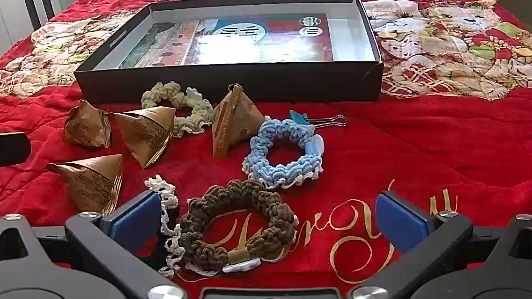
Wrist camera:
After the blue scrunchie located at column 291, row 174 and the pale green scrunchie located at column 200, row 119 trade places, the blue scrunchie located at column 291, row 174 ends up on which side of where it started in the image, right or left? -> Left.
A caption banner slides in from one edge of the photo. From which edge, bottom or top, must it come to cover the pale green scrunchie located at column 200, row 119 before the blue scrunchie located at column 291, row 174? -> Top.
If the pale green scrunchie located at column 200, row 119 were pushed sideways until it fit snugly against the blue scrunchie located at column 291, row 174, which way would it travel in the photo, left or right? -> Right.
